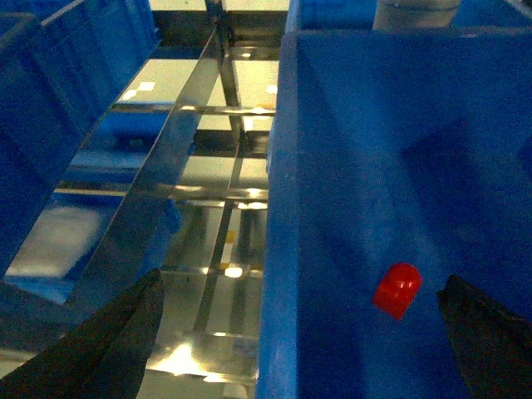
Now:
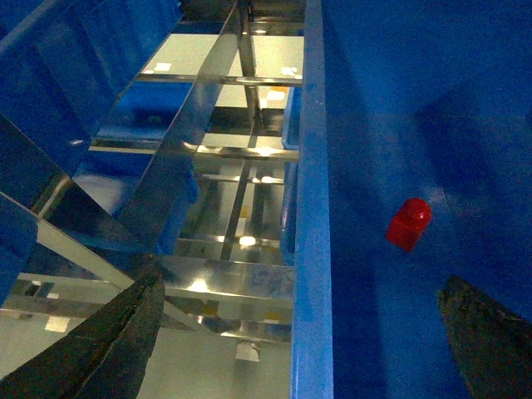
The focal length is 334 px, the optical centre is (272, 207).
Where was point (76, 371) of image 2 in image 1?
on the gripper
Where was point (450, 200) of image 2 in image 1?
[442, 253]
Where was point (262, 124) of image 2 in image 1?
[247, 146]
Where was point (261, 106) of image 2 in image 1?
[246, 129]
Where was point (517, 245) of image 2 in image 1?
[515, 307]
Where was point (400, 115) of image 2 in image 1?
[386, 153]
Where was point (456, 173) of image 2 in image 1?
[447, 220]
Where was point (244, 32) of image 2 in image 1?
[226, 56]
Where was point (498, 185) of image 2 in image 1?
[492, 234]
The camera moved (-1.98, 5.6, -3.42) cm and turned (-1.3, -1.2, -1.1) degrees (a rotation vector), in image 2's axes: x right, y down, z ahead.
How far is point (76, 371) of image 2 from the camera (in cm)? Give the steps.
Same point in image 1: it moves with the camera, so can't triangulate
Estimated depth ≈ 6.1 cm
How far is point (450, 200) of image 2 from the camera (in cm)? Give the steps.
Same point in image 1: (442, 253)
Lens distortion: small
With the camera's turn undone = (442, 253) rotated by (1.3, 1.2, 1.1) degrees = (450, 249)
Shift in y = 249 − 200 = 49 px
Pixels from centre = 249 − 207 = 42 px
Depth = (focal length × move down − pixels from centre × move ahead) / shift = (334 × 5.6 − 42 × (-3.42)) / 49 = (1870.4 − (-143.64)) / 49 = 2014.04 / 49 = 41.1 cm
